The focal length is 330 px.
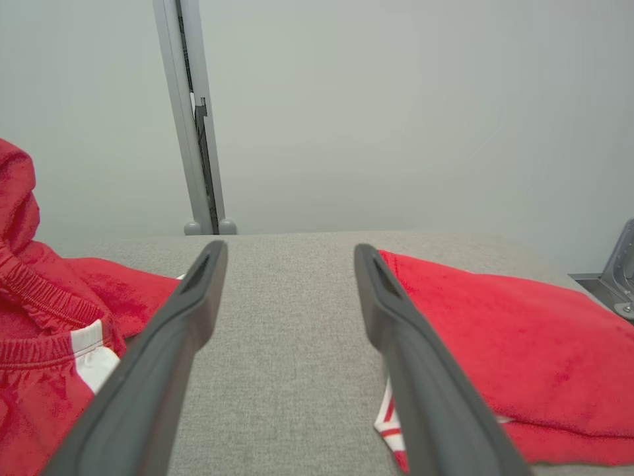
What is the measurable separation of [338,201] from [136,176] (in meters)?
0.430

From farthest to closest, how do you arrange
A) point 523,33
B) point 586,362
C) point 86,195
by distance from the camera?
1. point 86,195
2. point 523,33
3. point 586,362

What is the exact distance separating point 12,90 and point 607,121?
1.163m

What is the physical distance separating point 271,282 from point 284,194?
1.335 feet

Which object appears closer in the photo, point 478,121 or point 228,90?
point 228,90

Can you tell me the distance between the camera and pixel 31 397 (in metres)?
0.178

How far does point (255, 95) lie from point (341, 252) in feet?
1.274

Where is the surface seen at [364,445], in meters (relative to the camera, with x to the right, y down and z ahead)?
(0.027, 0.119, 0.188)

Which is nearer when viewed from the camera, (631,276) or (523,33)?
(523,33)

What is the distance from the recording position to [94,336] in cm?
20.6

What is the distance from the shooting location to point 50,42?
515 millimetres

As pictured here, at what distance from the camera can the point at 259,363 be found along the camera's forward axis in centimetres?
23.1

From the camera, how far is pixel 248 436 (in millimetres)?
188

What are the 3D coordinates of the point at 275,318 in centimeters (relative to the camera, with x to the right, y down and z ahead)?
(-3.6, 6.8, 27.2)

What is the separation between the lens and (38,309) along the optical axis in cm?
21.1

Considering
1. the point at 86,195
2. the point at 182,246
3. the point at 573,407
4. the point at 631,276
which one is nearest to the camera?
the point at 573,407

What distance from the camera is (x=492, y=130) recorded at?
66.8cm

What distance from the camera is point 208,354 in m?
0.235

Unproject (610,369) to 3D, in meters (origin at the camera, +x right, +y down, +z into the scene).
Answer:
(0.191, 0.086, 0.218)

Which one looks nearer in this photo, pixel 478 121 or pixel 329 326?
pixel 329 326

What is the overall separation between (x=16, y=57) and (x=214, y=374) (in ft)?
2.274

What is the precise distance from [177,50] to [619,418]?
711mm

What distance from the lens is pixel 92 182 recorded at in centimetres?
63.9
